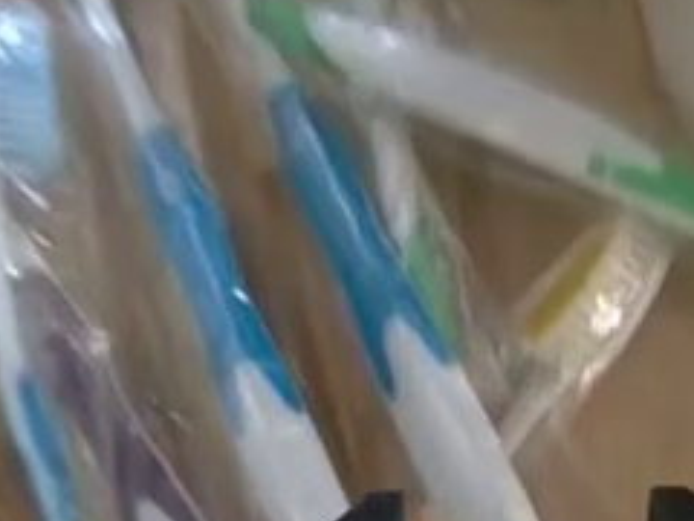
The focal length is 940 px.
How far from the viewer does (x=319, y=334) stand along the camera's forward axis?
17.4 cm

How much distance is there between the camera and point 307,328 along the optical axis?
175mm

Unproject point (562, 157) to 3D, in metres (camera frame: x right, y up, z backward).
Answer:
(0.039, 0.018, -0.169)

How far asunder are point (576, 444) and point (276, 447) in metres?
0.053

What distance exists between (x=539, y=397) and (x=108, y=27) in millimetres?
109

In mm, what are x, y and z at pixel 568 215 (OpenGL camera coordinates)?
(40, 8, -167)

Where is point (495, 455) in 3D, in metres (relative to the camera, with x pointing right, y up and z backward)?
(0.026, -0.033, -0.156)

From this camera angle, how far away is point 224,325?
172 millimetres

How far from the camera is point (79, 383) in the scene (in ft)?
0.568

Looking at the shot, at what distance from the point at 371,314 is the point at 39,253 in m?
0.065

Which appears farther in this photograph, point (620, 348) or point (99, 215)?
point (99, 215)

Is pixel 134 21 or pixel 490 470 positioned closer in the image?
pixel 490 470

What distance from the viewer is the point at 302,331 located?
0.175m

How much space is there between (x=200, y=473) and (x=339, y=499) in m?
0.026

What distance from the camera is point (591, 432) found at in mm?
160

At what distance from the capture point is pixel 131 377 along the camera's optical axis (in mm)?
173

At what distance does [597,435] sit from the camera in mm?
160

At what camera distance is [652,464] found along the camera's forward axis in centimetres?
15.7

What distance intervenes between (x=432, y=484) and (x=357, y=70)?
78 millimetres

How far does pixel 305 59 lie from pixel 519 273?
0.188 feet

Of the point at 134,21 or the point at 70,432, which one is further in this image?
the point at 134,21
